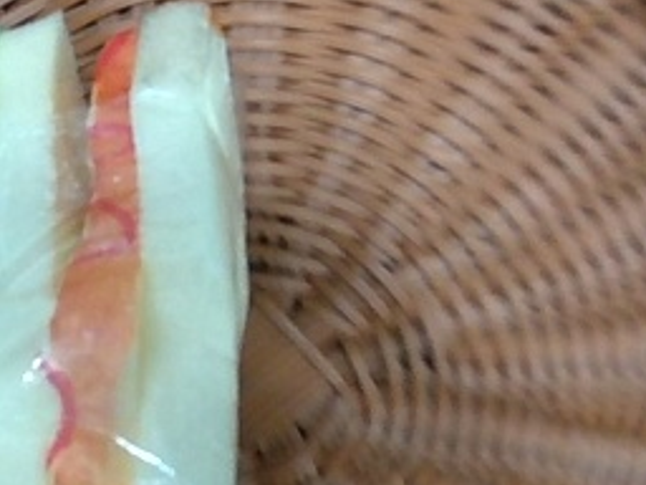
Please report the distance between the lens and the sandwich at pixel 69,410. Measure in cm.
The sandwich at pixel 69,410 is at a depth of 11.5 centimeters.
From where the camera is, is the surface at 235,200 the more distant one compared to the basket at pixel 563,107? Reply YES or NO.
NO
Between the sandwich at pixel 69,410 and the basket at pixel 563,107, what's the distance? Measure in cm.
A string stretched from the sandwich at pixel 69,410 to the basket at pixel 563,107 would measure 13.3 centimeters.
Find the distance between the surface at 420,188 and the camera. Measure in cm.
The surface at 420,188 sits 21.2 centimeters from the camera.
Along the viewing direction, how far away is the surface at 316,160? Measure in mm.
Along the camera's viewing axis, the surface at 316,160 is 208 millimeters out.
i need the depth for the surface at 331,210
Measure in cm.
From the lens, the surface at 331,210 is about 21.0 centimeters away.
